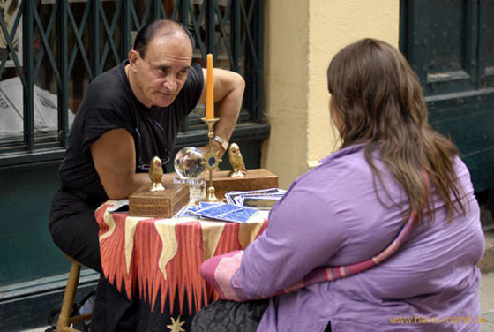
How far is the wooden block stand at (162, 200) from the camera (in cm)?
487.9
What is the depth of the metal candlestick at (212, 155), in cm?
536.6
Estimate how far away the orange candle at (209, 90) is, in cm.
519.3
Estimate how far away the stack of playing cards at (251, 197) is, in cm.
535.8
